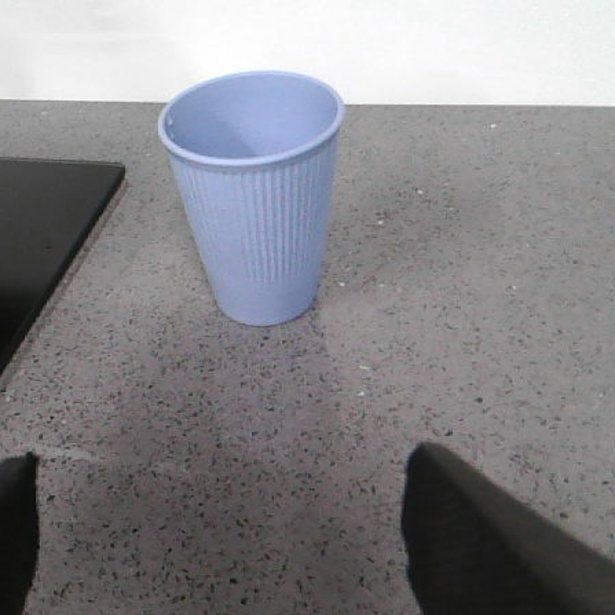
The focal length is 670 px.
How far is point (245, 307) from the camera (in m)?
0.34
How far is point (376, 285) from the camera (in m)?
0.37
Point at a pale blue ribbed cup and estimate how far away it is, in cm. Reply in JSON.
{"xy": [251, 138], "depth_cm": 33.9}
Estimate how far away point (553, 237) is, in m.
0.38
